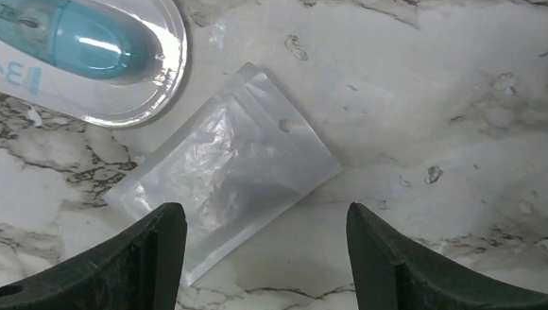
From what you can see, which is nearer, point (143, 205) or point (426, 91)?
point (426, 91)

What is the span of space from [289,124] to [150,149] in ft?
0.215

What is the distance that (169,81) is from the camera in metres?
0.178

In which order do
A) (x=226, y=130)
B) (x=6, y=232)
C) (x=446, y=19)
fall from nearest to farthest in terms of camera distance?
(x=446, y=19)
(x=226, y=130)
(x=6, y=232)

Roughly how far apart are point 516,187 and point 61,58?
0.194 metres

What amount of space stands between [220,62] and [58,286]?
121 mm

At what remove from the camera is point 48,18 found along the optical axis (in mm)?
162

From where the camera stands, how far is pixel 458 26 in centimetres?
16.0

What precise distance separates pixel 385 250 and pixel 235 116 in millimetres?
102

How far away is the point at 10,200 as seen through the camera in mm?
207

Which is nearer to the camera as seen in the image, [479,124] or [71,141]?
[479,124]

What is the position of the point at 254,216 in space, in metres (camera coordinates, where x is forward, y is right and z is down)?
(0.188, -0.009, 0.028)

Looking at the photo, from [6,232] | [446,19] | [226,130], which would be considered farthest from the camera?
[6,232]

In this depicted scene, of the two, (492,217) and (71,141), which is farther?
(71,141)

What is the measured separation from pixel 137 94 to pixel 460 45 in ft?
0.448

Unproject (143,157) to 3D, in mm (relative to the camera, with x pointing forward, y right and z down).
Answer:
(191, -61, 1)

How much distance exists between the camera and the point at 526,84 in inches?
6.32

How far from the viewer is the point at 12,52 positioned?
186 mm

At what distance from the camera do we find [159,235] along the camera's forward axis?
116 millimetres

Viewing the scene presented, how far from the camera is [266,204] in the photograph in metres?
0.186

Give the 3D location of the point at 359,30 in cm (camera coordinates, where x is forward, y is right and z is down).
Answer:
(16.6, 3.5, -5.0)

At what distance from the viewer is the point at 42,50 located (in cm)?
16.6

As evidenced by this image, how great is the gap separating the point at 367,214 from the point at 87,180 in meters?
0.138
